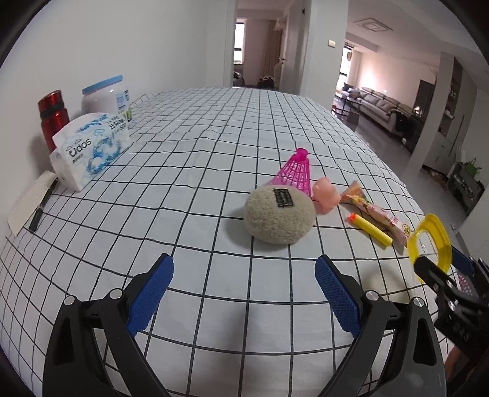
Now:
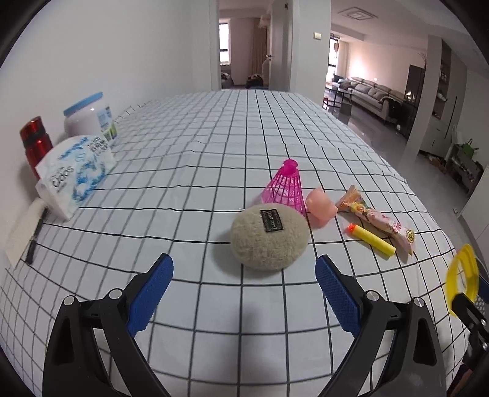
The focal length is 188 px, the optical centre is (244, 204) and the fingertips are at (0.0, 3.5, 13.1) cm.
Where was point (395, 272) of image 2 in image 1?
[392, 261]
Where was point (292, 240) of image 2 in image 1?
[300, 216]
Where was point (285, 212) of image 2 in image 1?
[295, 193]
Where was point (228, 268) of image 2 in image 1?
[239, 240]
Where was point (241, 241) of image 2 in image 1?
[255, 213]
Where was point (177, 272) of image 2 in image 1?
[190, 242]
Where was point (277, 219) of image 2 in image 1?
[289, 197]
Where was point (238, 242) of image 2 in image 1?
[252, 214]
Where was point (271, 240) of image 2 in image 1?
[283, 214]
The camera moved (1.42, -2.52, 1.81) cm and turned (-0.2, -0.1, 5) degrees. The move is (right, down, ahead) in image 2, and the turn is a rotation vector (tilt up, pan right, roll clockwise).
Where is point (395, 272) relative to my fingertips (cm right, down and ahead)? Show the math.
In image 1: (392, 261)
Lens distortion: too large to triangulate
Depth by eye ≈ 15.8 cm
Right of the camera ≈ 17.9 cm
Down from the camera ≈ 8.1 cm
From the fingertips = (right, down, depth) - fingertips = (17.9, 8.1, 15.8) - (0.0, 3.5, 13.1) = (17.9, 4.6, 2.7) cm
If I closed now, would that point be between the fingertips? no
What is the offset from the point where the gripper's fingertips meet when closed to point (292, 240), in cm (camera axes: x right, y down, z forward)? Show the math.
In image 1: (300, 216)
Lens distortion: small
Corrected for the turn = (300, 216) rotated by (0.2, 0.1, -5) degrees = (301, 210)
Parallax in y = 210 - 240 = -30 px
Pixels from centre = 210 - 204 = 6 px
Depth = (focal length * move down - pixels from centre * move ahead) / parallax = (188 * (-2.52) - 6 * 1.81) / (-30) = (-473.76 - 10.86) / (-30) = -484.62 / (-30) = 16.2 cm
Right of the camera = (x - centre x) * depth / focal length = (292 - 244) * 16.2 / 188 = 4.1 cm
Down from the camera = (y - centre y) * depth / focal length = (240 - 204) * 16.2 / 188 = 3.1 cm
From the fingertips = (right, down, depth) - fingertips = (4.1, 3.1, 16.2) - (0.0, 3.5, 13.1) = (4.1, -0.4, 3.1) cm
If I closed now, would that point be between the fingertips? no
